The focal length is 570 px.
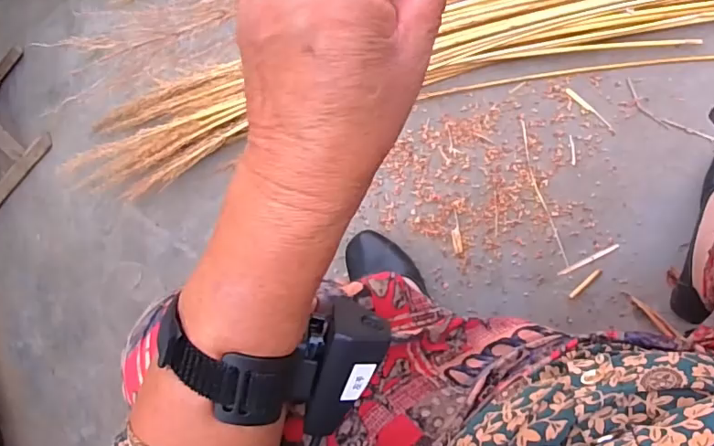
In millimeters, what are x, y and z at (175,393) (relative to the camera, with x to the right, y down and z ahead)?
(-84, 74, 235)

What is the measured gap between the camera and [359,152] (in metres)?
0.203

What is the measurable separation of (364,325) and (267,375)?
5.5 centimetres

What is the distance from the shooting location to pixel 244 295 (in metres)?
0.220

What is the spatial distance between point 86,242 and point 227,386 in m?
0.787

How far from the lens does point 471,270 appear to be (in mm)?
688

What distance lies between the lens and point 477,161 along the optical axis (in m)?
0.679

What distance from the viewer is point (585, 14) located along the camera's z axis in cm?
61.2

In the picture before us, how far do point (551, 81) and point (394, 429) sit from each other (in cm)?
47.4

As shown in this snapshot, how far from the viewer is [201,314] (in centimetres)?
22.8

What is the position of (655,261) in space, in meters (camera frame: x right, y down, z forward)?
(0.359, 0.047, 0.614)

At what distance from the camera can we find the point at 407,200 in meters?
0.709

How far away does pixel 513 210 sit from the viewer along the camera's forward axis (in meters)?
0.667

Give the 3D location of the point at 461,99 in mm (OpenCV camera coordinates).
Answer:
(127, -154, 681)

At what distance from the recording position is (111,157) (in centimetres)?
80.1
